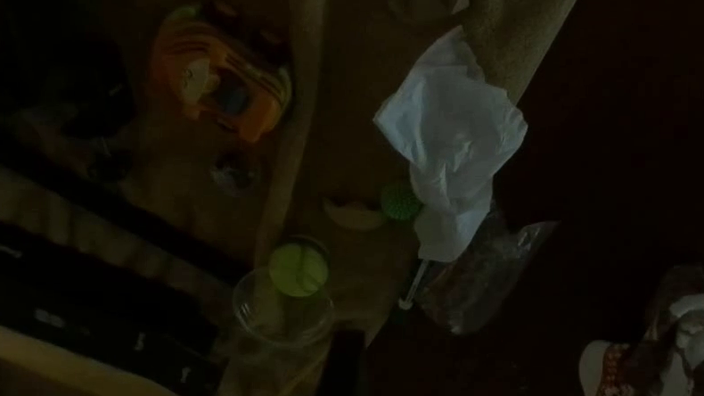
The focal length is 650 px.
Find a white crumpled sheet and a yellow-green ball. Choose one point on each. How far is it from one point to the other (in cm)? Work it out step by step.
White crumpled sheet: pixel (458, 135), depth ≈ 57.0 cm
Yellow-green ball: pixel (298, 268), depth ≈ 64.7 cm
Difference in the image plane ≈ 19.3 cm
Depth difference = 64.7 − 57.0 = 7.7 cm
Straight-line distance = √(difference in the image plane² + depth difference²) = √(19.3² + 7.7²) = 20.8 cm
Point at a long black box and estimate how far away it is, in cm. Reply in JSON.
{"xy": [25, 268], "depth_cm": 67.9}
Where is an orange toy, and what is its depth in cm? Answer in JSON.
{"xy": [222, 74], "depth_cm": 54.3}
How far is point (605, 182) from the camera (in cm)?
62.8
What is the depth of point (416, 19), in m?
0.541
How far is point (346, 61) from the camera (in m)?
0.573
